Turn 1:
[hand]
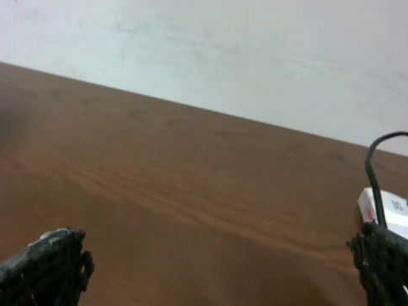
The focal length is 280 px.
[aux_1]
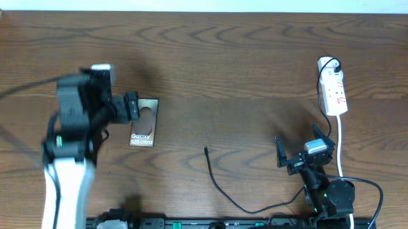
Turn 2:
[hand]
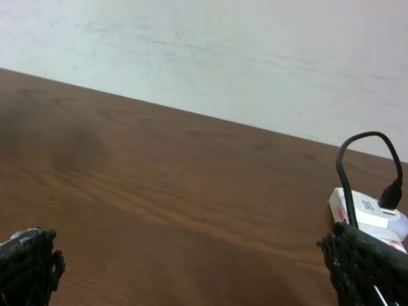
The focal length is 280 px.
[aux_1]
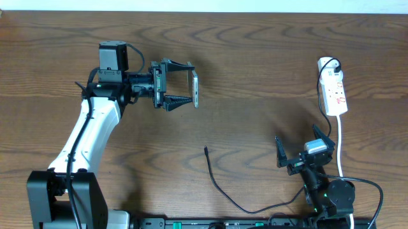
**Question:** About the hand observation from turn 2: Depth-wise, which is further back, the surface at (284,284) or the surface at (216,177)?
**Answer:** the surface at (216,177)

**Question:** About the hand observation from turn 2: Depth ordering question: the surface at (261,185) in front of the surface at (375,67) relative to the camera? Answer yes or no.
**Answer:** yes

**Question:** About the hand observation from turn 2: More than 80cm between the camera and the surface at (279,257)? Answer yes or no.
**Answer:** no

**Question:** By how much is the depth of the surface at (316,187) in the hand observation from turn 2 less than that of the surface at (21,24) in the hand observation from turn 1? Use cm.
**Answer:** 24.7cm

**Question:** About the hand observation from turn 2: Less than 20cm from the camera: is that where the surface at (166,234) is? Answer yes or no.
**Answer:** no

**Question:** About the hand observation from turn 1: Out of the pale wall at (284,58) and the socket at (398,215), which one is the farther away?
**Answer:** the pale wall

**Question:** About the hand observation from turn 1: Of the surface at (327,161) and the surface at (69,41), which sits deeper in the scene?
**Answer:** the surface at (69,41)

